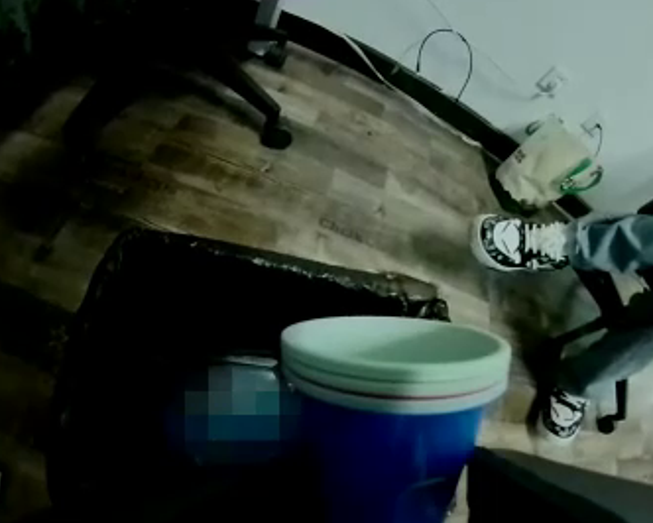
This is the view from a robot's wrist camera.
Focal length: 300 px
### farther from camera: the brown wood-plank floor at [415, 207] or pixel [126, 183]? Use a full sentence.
Between the brown wood-plank floor at [415, 207] and pixel [126, 183], the greater distance from the camera belongs to the brown wood-plank floor at [415, 207].

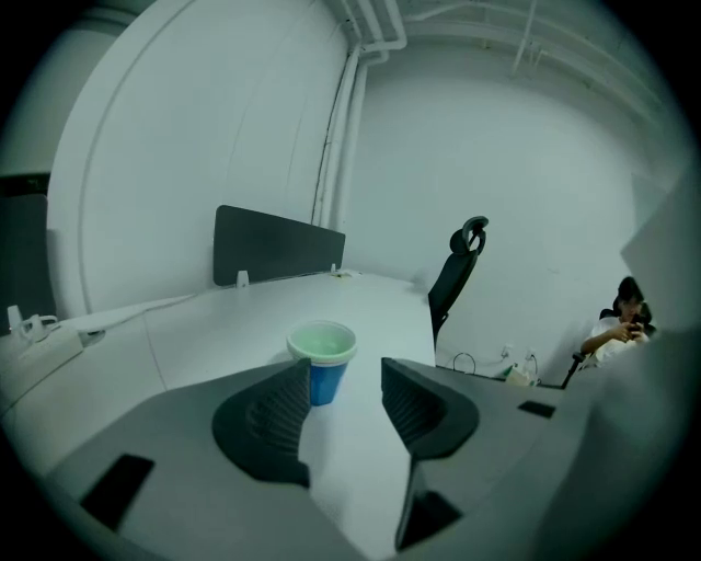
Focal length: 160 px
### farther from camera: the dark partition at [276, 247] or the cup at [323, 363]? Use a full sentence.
Between the dark partition at [276, 247] and the cup at [323, 363], the greater distance from the camera belongs to the dark partition.

